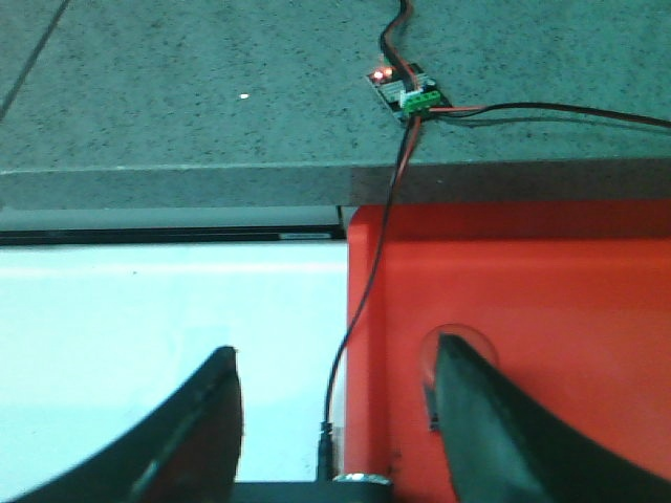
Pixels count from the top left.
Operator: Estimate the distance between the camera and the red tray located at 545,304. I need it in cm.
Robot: approx. 33.7 centimeters
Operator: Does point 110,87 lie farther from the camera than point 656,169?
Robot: yes
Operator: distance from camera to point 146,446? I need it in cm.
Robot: approx. 7.6 centimeters
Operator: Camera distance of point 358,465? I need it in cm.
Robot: approx. 26.4 centimeters
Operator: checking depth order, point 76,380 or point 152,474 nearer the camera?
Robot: point 152,474
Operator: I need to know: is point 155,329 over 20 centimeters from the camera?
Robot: yes
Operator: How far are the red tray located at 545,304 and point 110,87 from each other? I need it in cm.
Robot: approx. 32.6 centimeters
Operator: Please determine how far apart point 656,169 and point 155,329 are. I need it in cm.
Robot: approx. 32.5 centimeters
